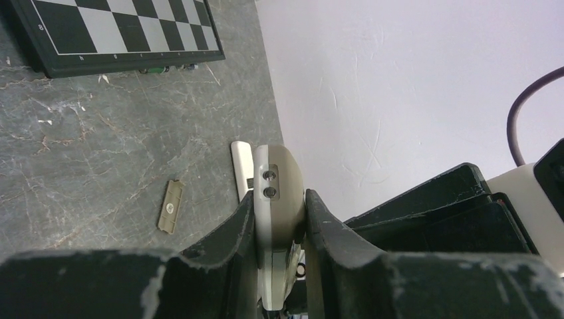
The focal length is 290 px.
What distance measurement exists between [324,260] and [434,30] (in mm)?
859

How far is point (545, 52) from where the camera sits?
68.8cm

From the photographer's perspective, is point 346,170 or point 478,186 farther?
point 346,170

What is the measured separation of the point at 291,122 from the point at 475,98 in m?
0.49

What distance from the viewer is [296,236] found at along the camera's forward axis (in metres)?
0.12

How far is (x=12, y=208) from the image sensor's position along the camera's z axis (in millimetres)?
175

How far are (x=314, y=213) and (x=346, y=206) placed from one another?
746 mm

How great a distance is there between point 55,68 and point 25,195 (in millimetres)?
86

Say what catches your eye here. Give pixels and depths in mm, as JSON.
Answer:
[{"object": "plain white slab", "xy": [241, 166], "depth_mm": 476}, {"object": "remote control", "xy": [282, 166], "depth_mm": 120}, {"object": "tan battery cover", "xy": [170, 206], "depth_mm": 310}]

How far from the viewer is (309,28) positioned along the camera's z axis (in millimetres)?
825

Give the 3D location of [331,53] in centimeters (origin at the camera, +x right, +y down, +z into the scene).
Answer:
(12.8, -30.4, 81.5)

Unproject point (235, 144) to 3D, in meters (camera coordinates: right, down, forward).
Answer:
(-0.085, -0.026, 0.481)

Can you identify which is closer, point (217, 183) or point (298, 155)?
point (217, 183)

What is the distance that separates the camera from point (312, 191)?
0.467ft

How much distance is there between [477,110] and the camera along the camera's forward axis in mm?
733

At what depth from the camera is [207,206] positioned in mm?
381

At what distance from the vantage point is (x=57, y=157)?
0.21 metres

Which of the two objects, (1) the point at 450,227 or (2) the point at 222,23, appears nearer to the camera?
(1) the point at 450,227
